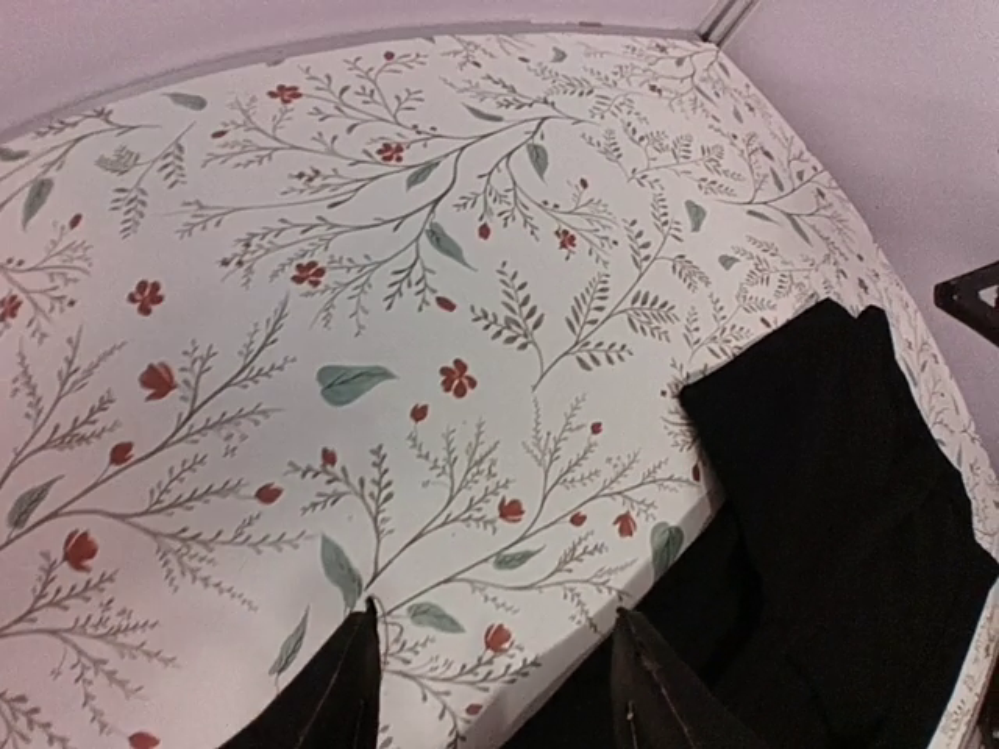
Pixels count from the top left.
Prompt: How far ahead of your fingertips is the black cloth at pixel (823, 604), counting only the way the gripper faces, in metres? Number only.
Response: 0.097

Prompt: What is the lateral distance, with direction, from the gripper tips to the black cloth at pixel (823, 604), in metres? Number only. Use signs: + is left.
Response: -0.184

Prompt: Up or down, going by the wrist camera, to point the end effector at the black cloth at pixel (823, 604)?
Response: down

